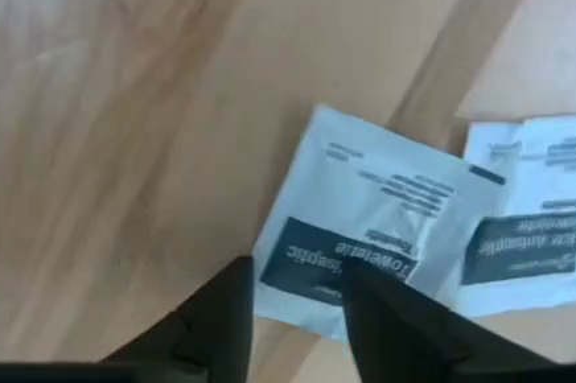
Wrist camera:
1. Required end-effector translation to the white antiseptic towelette packet near (562, 156) (millimeters)? A rough figure will do. Tell me briefly.
78 mm right, 26 mm up and 25 mm forward in the gripper frame.
